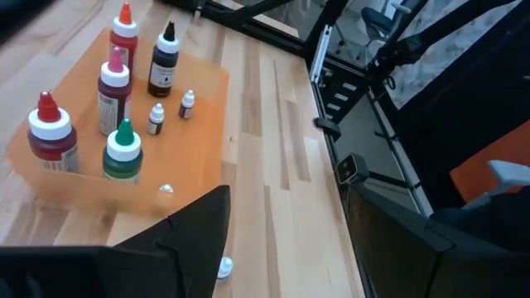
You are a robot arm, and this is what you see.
Which way is the orange tray at (183, 152) from the fingertips, left or right, and how far in cm? Positive means right.
Answer:
-13.0
Where is the white cap at (48, 131) left-right relative to the gripper fingers, and how far in cm? Positive means right.
Answer:
-18.9
Along the line the hand is pointing, how far ahead of the fingertips does the orange tray at (183, 152) lie in cm?
Answer:
26.3
Does the TCP fall short of the white cap at (48, 131) after 5 cm along its heading?
Answer:
Yep.
